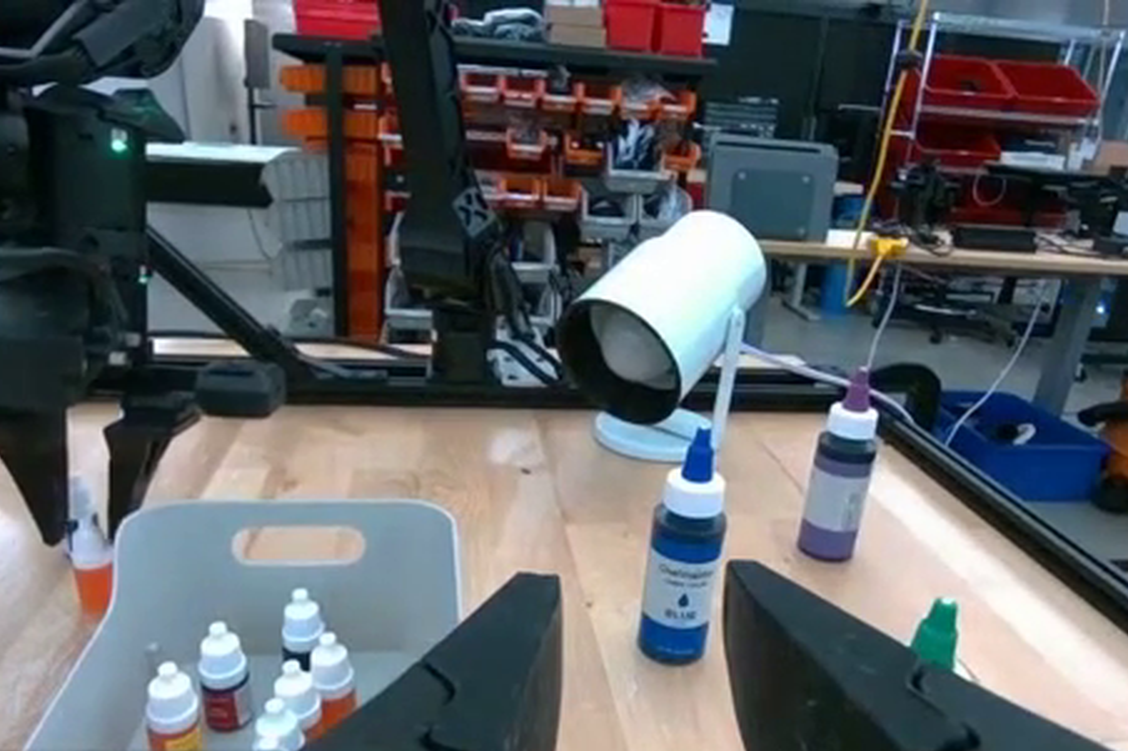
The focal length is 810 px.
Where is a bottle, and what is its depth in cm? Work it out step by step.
Pixel: (692, 522)
Endpoints: (652, 541), (719, 552)
Span in the image = √((719 - 652)² + (552 - 541)²) = 68 px
True span ≈ 3.0 cm
Depth = focal length · true span / span in the image = 810 · 3.0 / 68 = 35.7 cm
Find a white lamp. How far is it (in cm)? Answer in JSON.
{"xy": [647, 328], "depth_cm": 51.8}
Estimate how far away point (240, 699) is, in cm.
31.6
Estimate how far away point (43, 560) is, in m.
0.42
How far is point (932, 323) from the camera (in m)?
3.58
